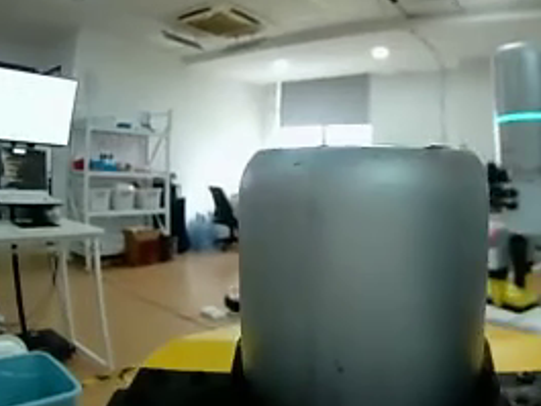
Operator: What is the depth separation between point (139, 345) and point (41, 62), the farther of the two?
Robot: The distance from the camera to point (41, 62) minus the distance to point (139, 345) comes out to 2.58 m.
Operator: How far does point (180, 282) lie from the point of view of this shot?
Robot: In camera coordinates, point (180, 282) has a depth of 3.99 m.
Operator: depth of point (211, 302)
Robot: In camera coordinates, point (211, 302) has a depth of 3.39 m.
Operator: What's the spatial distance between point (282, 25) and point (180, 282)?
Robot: The Euclidean distance from point (282, 25) to point (180, 282) measures 2.84 m.
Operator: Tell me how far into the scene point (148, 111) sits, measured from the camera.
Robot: The distance from the camera to point (148, 111) is 5.26 m.
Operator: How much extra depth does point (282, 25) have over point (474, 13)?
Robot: Compared with point (474, 13), point (282, 25) is farther from the lens by 0.97 m.
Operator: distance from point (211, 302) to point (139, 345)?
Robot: The actual distance between point (211, 302) and point (139, 345) is close to 1.01 m.
